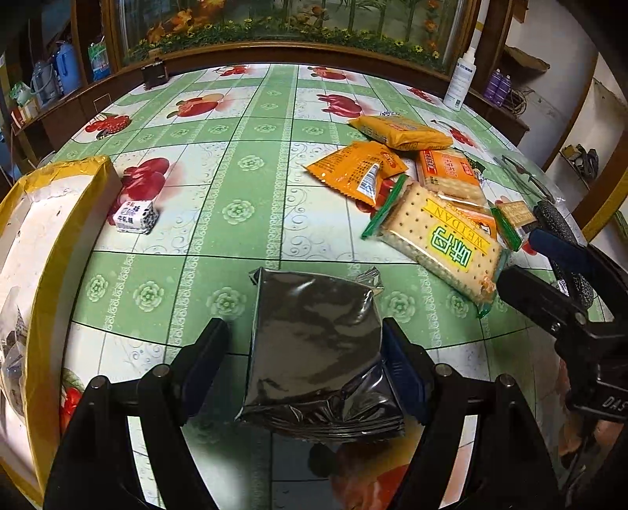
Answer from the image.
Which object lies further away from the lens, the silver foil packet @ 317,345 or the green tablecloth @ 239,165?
green tablecloth
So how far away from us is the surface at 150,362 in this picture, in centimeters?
10.3
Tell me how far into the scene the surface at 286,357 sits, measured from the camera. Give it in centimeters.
9.1
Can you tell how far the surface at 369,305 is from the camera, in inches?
4.2
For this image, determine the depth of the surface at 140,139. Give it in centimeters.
21.8
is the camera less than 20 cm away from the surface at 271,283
yes
